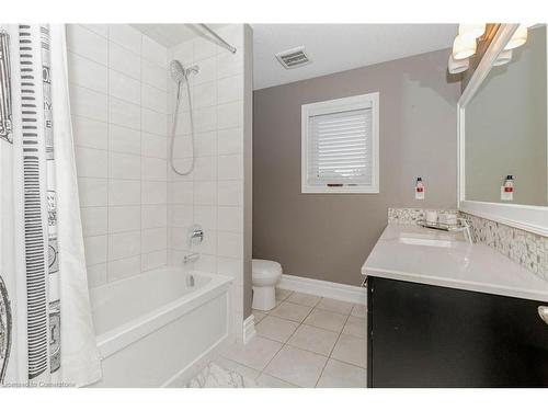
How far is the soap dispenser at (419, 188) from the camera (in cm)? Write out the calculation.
Edges: (419, 177), (419, 200)
Actual size ≈ 19.9 cm
Size in the image = 200 - 177 = 23 px
Focal length ≈ 230 px
Distance = focal length · actual size / size in the image = 230 · 19.9 / 23 = 199.0 cm
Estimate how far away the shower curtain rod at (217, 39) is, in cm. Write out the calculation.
Edges: (199, 23), (236, 52)
Actual size ≈ 32.7 cm
Size in the image = √((236 - 199)² + (52 - 23)²) = 47 px
Distance = focal length · actual size / size in the image = 230 · 32.7 / 47 = 160.0 cm
